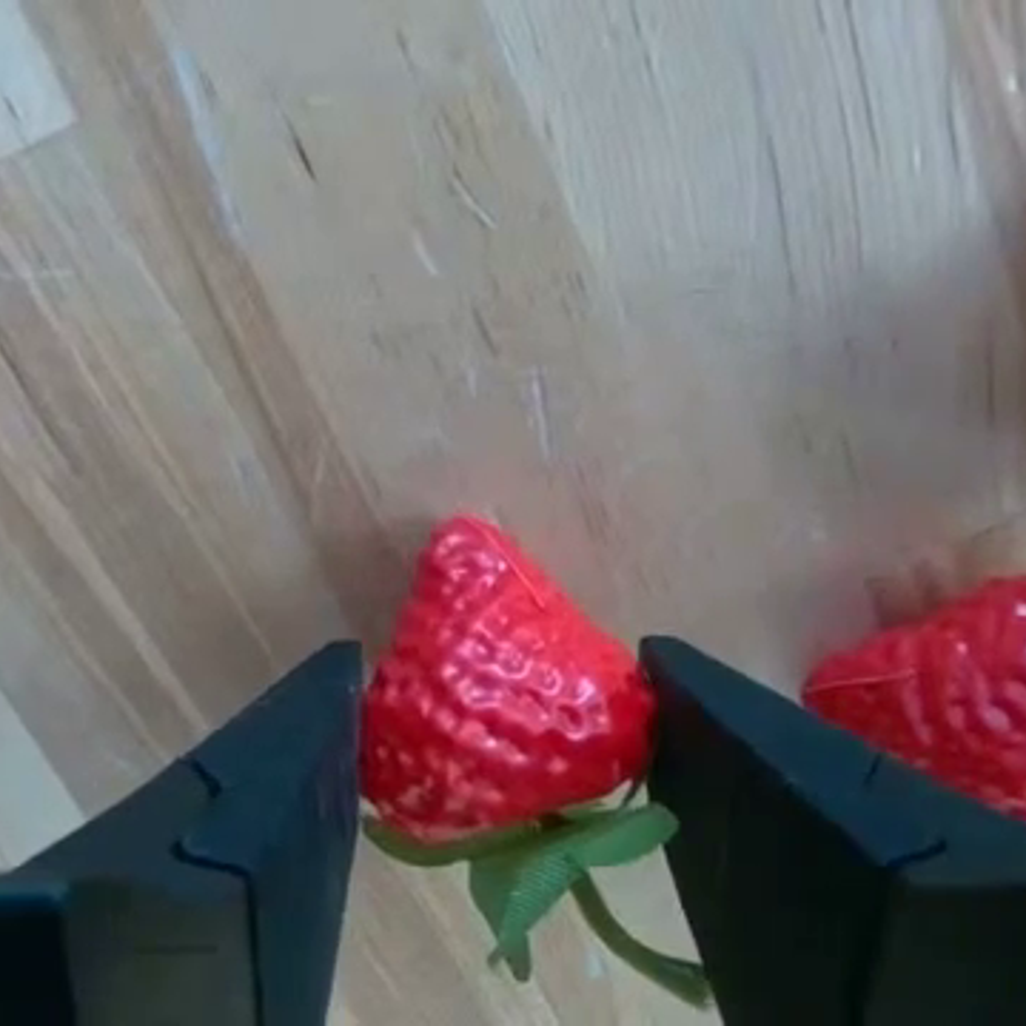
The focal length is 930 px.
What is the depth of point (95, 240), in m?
0.102
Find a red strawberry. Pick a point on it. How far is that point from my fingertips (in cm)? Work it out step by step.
Where the fingertips would meet: pixel (514, 670), depth ~ 10.9 cm
Red strawberry: pixel (505, 699), depth ~ 9.2 cm
Forward = object depth - fingertip depth = 9.2 - 10.9 = -1.7 cm
Right of the fingertips ~ -0.3 cm
Down from the fingertips ~ 0.0 cm
Straight-line distance = sqrt(forward**2 + right**2 + down**2) = sqrt((-1.7)**2 + (-0.3)**2 + 0.0**2) = 1.7 cm
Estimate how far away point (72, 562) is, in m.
0.113
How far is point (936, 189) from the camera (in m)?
0.102
